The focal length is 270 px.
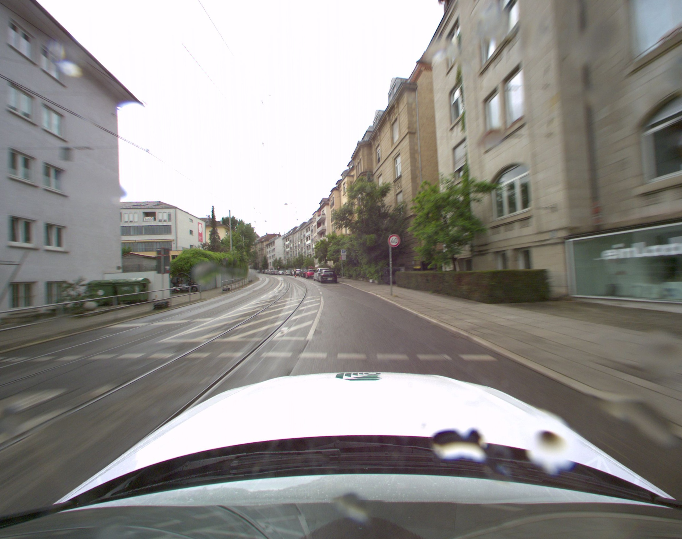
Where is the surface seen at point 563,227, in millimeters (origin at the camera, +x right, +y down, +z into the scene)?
(7526, -1404, 8861)

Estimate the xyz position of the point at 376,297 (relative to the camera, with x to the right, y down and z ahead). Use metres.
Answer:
(1.89, 1.43, 14.22)

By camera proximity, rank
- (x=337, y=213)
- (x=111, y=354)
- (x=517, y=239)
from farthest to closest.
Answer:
(x=337, y=213), (x=517, y=239), (x=111, y=354)

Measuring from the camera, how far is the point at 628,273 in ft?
25.8

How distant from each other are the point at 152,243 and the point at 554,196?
71198mm

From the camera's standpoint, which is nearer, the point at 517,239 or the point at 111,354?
the point at 111,354

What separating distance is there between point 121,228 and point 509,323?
22.1m

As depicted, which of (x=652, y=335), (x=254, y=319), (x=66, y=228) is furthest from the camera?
(x=66, y=228)

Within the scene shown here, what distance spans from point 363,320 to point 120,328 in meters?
8.51

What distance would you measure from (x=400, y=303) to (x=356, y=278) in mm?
20309

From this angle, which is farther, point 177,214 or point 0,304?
point 177,214

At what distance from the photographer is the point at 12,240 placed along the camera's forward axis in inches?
480

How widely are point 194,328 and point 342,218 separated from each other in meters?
19.2

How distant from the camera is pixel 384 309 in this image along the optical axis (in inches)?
415

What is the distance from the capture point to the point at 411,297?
13.0 meters

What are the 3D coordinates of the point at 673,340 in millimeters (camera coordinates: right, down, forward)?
(5641, 1183, 4377)

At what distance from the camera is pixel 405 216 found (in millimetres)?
25838

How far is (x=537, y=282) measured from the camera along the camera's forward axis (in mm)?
8709

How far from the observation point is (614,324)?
18.6 ft

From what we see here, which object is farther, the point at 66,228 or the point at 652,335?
the point at 66,228

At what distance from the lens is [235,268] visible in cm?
3802

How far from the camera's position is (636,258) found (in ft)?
22.0

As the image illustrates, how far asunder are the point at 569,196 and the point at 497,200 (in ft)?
13.0
